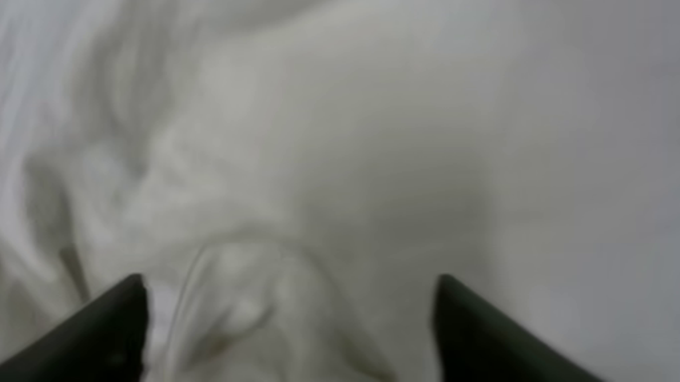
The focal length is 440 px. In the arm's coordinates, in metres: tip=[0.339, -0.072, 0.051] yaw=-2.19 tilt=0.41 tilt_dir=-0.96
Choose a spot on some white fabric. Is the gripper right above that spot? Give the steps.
White fabric: at (393, 82)
Going straight down, the gripper lands at: (266, 224)
Gap right in the picture ≈ 0.046 m
Gap up in the picture ≈ 0.051 m
Picture right, in the arm's axes = (cos(yaw), sin(yaw)) = (cos(-2.19), sin(-2.19)) = (-0.580, -0.814)
Picture up, in the arm's axes = (-sin(yaw), cos(yaw)) = (0.814, -0.580)
Move = gap right × picture right + gap up × picture up = 0.046 × (-0.580, -0.814) + 0.051 × (0.814, -0.580) = (0.015, -0.067) m
Target = tip + move = (0.339, -0.072) + (0.015, -0.067) = (0.354, -0.139) m
Length of the move = √(0.015² + (-0.067)²) = 0.069 m
Lined up (within 0.02 m)? 0.069 ≥ 0.02, so no
